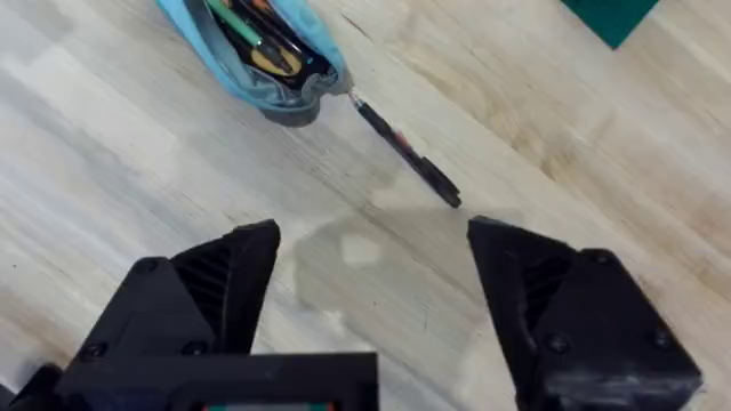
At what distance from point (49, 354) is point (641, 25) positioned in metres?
0.624

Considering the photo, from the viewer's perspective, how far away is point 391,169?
0.386 m

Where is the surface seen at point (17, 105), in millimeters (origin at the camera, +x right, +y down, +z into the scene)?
(-315, -84, 372)

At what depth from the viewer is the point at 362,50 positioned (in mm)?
385

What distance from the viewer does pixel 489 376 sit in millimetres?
389

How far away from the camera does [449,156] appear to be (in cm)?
38.8

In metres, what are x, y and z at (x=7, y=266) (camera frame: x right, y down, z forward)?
(-0.323, 0.060, 0.371)

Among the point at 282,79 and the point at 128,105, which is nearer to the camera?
the point at 282,79

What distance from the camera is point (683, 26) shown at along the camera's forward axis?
0.398 metres

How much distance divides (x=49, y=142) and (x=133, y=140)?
0.073 metres

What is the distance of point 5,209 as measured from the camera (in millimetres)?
371

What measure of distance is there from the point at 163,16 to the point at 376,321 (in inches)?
13.32

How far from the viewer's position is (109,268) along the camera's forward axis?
37.5 centimetres

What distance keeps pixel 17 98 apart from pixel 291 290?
0.979ft

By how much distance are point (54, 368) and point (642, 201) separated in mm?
559

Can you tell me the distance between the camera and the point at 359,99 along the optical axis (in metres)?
0.383

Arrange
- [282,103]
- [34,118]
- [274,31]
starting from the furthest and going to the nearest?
[34,118] > [274,31] > [282,103]

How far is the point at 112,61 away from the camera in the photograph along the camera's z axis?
376 millimetres

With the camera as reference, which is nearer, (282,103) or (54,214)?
(282,103)

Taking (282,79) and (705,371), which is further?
(705,371)

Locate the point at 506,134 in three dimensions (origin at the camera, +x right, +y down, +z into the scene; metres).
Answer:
(0.127, -0.061, 0.390)

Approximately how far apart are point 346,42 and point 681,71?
320 millimetres

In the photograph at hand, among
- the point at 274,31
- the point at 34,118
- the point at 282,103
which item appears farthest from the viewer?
the point at 34,118
